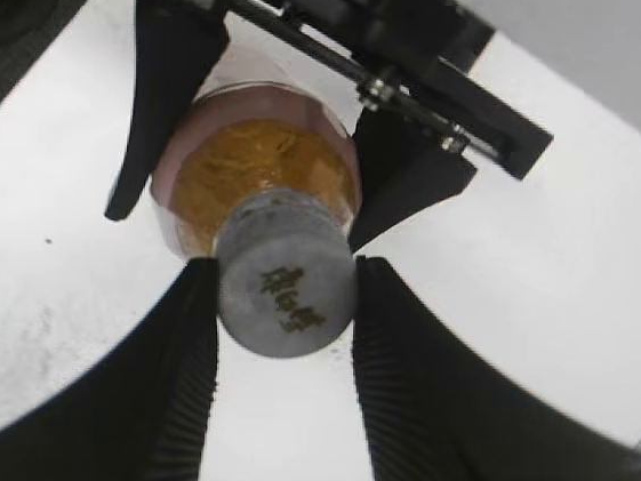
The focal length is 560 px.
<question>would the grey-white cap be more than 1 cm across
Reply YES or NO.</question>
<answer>YES</answer>
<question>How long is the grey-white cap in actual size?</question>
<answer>~3.7 cm</answer>
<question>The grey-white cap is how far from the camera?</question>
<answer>~11.0 cm</answer>
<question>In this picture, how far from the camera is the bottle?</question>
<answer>~14.1 cm</answer>
